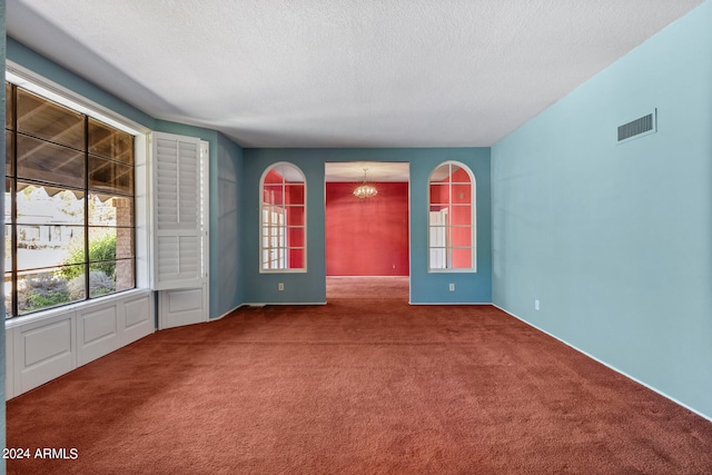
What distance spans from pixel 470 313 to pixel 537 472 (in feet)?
11.1

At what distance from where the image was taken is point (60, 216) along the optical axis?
118 inches

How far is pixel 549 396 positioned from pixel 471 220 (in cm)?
369

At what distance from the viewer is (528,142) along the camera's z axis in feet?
14.1

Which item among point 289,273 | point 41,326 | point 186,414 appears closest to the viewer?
point 186,414

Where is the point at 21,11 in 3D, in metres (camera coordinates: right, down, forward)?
(-2.12, -1.43, 2.17)

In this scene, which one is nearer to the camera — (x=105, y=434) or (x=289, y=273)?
(x=105, y=434)

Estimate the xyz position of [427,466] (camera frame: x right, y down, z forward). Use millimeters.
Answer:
(362, 1156, 1723)

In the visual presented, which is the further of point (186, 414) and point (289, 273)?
point (289, 273)

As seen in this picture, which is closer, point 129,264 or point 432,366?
point 432,366

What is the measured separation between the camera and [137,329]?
382 centimetres

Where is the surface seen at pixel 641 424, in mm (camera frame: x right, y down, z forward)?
(1730, 1133, 2070)

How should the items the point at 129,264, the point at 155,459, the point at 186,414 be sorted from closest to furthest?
1. the point at 155,459
2. the point at 186,414
3. the point at 129,264

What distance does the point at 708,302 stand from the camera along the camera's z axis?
6.97ft

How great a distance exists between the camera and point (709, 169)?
2107 millimetres

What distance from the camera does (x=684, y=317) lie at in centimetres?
227

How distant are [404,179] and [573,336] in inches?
256

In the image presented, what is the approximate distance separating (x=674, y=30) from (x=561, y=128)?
4.37 ft

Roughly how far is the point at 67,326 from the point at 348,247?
7167mm

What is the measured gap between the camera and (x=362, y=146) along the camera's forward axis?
18.2ft

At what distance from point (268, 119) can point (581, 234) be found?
367 centimetres

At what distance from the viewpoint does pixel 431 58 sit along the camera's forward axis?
2.77m

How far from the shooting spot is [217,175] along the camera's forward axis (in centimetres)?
471
